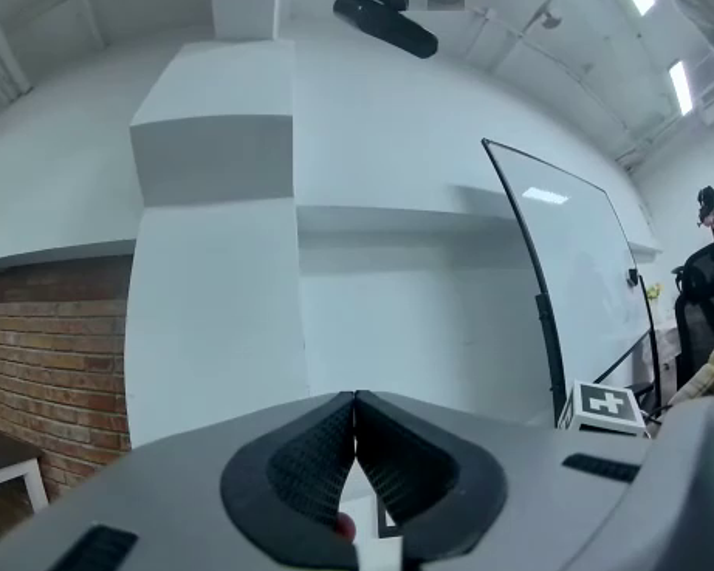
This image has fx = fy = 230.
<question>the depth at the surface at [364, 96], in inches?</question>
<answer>Its depth is about 33.3 in.</answer>
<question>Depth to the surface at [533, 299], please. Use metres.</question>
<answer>0.945 m from the camera.</answer>
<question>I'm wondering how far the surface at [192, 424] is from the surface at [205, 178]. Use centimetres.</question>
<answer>It's about 56.2 cm.</answer>
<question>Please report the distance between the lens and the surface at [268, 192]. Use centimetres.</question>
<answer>I'd say 54.6 cm.</answer>
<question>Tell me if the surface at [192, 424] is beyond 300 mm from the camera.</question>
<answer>yes</answer>
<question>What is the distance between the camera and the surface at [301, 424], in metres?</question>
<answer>About 0.072 m from the camera.</answer>
